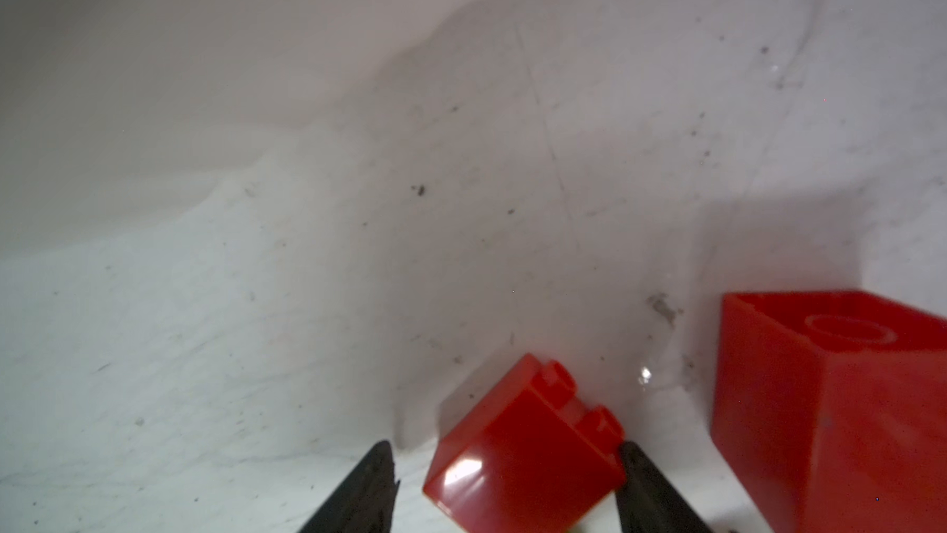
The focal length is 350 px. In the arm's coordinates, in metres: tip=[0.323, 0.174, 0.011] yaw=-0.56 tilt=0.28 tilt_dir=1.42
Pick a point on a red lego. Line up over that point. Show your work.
Red lego: pixel (526, 463)
Going straight down, the gripper lands at: (494, 460)
Offset right in the picture ≈ 0.009 m
Offset up in the picture ≈ 0.008 m
Picture right, in the arm's axes = (cos(yaw), sin(yaw)) = (cos(-0.56), sin(-0.56)) = (0.847, -0.531)
Picture up, in the arm's axes = (-sin(yaw), cos(yaw)) = (0.531, 0.847)
Move = offset right × picture right + offset up × picture up = 0.009 × (0.847, -0.531) + 0.008 × (0.531, 0.847) = (0.012, 0.002) m
New position = tip + move = (0.323, 0.174) + (0.012, 0.002) = (0.335, 0.176) m
Distance to move = √(0.012² + 0.002²) = 0.012 m
Lined up before moving (within 0.02 m)? 0.012 < 0.02, so yes
